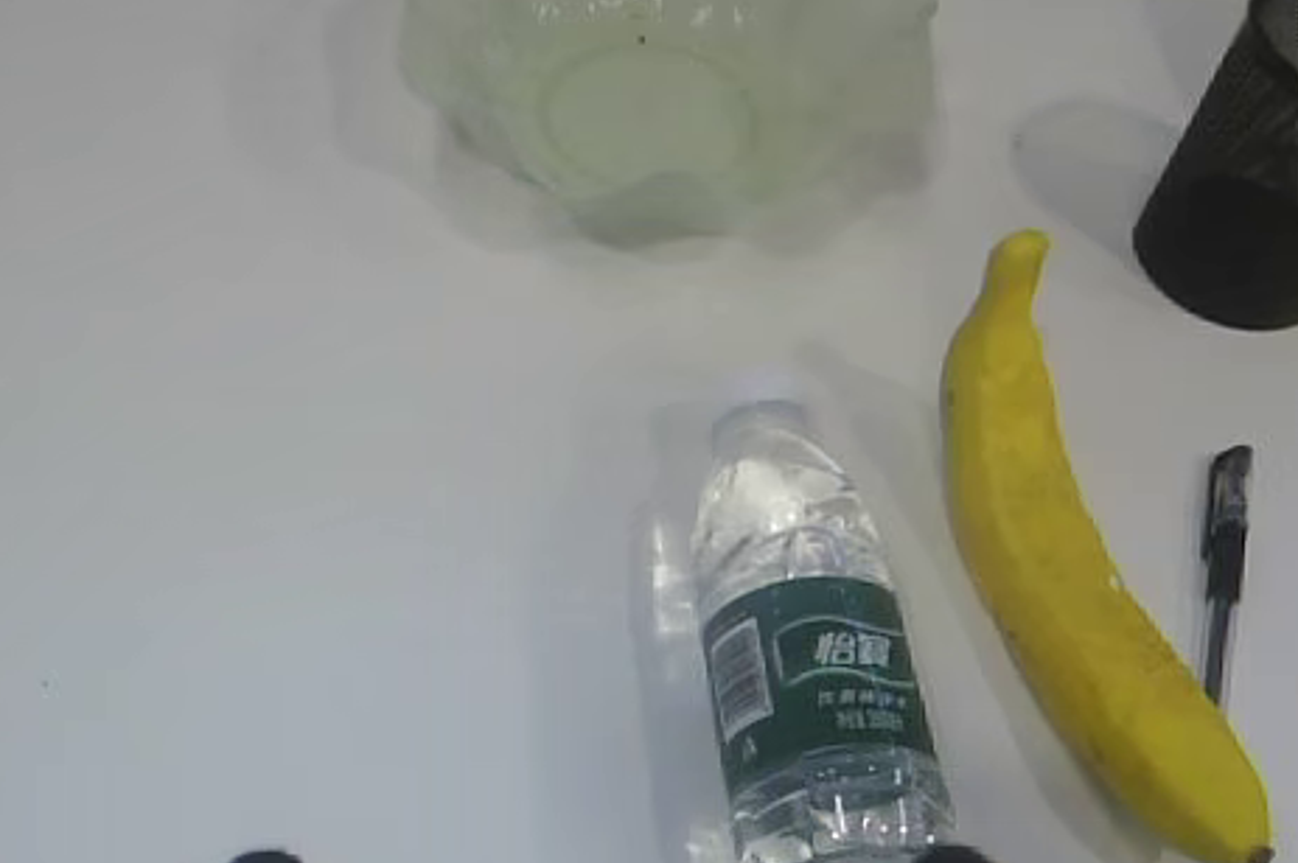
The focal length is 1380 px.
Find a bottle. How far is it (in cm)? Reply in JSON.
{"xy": [836, 785], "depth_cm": 35.8}
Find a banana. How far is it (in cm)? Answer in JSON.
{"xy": [1128, 707], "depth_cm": 39.8}
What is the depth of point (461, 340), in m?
0.505
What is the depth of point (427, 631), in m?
0.438
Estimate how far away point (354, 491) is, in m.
0.466
